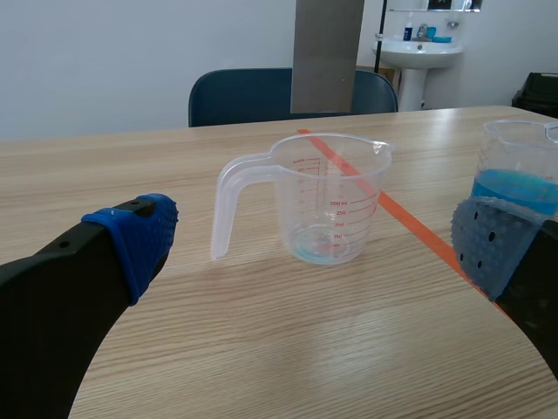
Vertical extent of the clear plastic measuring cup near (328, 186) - 0.087 metres
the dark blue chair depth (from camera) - 0.671 metres
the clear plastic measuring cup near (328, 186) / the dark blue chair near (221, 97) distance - 0.515 metres
